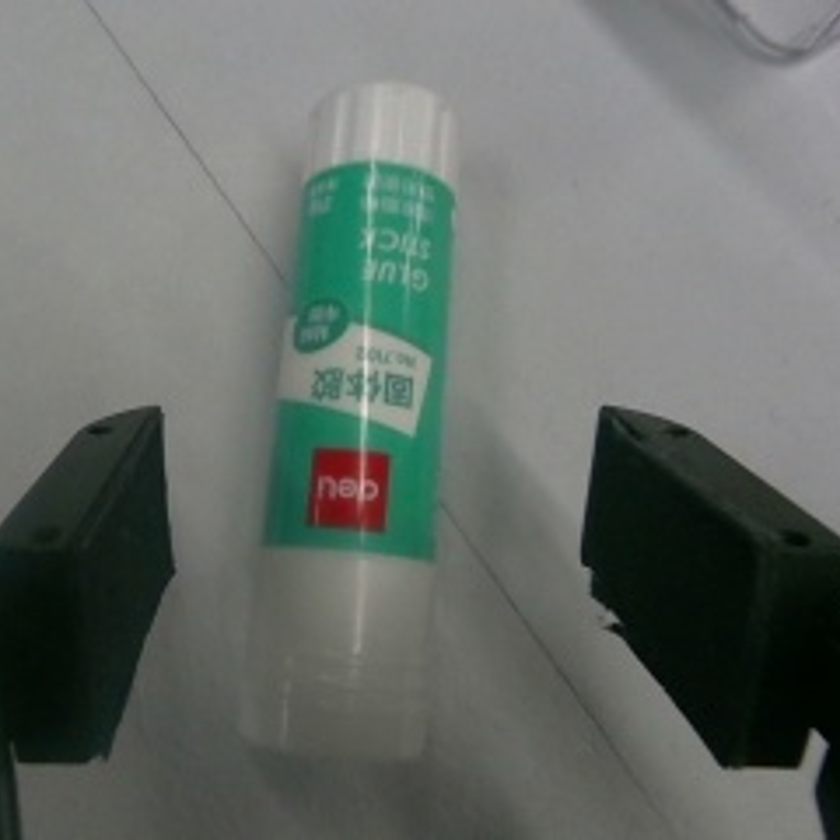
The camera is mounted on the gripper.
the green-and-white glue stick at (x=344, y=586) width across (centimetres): 2.2
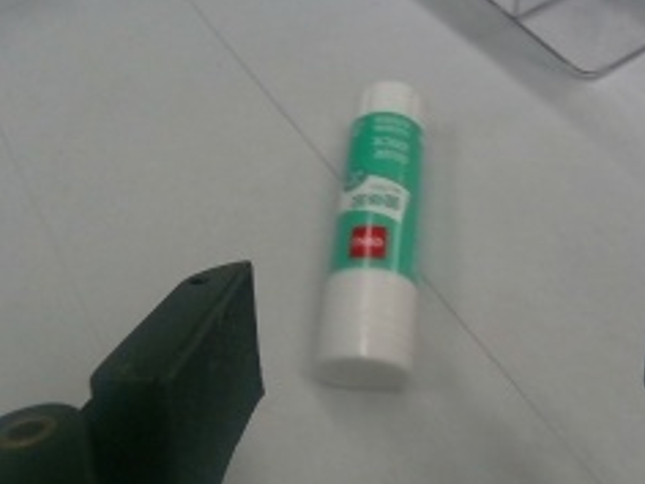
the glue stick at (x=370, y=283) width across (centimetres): 2.1
